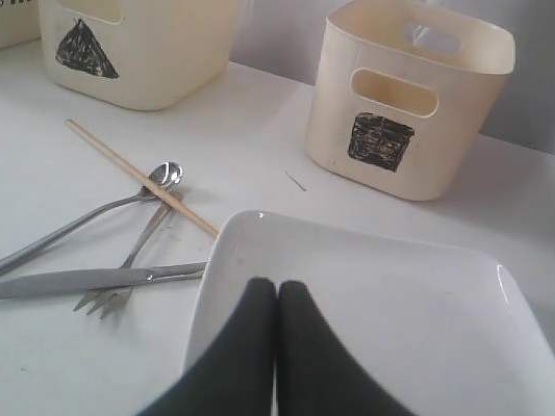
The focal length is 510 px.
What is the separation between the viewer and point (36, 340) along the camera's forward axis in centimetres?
30.9

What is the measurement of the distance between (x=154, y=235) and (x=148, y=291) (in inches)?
2.32

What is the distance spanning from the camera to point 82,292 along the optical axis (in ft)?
1.121

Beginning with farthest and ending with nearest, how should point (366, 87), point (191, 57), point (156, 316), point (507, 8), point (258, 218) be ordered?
point (507, 8)
point (191, 57)
point (366, 87)
point (258, 218)
point (156, 316)

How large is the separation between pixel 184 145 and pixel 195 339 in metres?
0.255

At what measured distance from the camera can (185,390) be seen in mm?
77

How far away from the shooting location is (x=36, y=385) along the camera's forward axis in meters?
0.288

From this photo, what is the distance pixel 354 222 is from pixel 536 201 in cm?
22.9

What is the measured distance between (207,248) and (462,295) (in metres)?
0.198

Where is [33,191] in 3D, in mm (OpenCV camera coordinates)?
(-196, -13, 416)

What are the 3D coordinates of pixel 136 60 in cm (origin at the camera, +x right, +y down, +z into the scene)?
(-14.5, -15.2, 52.3)

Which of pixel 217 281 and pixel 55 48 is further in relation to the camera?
pixel 55 48

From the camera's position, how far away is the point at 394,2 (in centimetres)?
63.1

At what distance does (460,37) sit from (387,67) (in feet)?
0.797

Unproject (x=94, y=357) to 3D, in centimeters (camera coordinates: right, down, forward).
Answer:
(-10.7, 8.7, 30.7)

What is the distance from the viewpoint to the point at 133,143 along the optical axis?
1.653 ft

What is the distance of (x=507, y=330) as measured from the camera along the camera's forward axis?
369 millimetres

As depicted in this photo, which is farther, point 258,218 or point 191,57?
point 191,57

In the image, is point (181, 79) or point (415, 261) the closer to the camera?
point (415, 261)

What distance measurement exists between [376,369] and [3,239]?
27.0 cm

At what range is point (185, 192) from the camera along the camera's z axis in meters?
0.453

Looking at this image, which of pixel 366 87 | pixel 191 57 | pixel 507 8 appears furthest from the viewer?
pixel 507 8

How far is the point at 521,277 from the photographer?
1.452 feet
